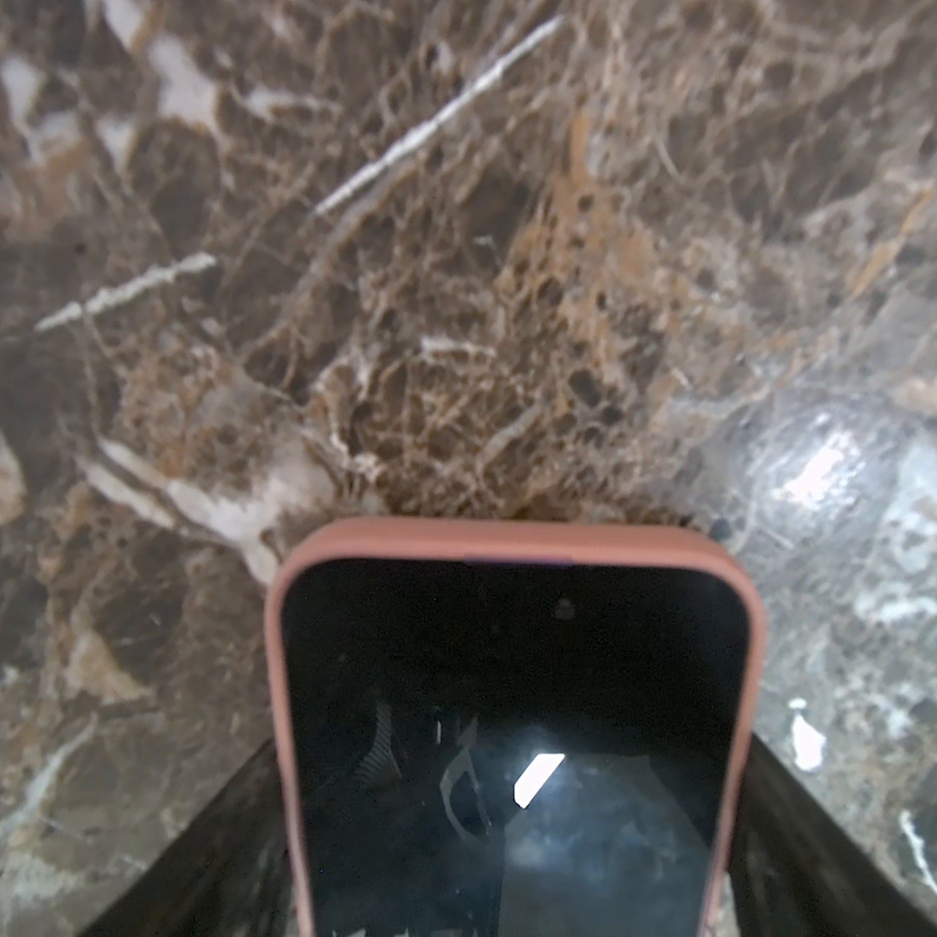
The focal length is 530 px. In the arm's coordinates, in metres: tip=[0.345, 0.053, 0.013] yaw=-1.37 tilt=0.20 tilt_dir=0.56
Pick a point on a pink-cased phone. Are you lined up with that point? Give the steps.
Pink-cased phone: at (370, 538)
Going straight down, the gripper lands at: (507, 762)
Gap right in the image ≈ -0.018 m
Gap up in the image ≈ 0.045 m
Image right, in the arm's axes = (cos(yaw), sin(yaw)) = (cos(-1.37), sin(-1.37)) = (0.199, -0.980)
Image up, in the arm's axes = (-sin(yaw), cos(yaw)) = (0.980, 0.199)
Move = gap right × image right + gap up × image up = -0.018 × (0.199, -0.980) + 0.045 × (0.980, 0.199) = (0.041, 0.027) m
Goal = tip + move = (0.345, 0.053) + (0.041, 0.027) = (0.386, 0.080) m
Length of the move = √(0.041² + 0.027²) = 0.049 m
Lined up (within 0.02 m)? 0.049 ≥ 0.02, so no
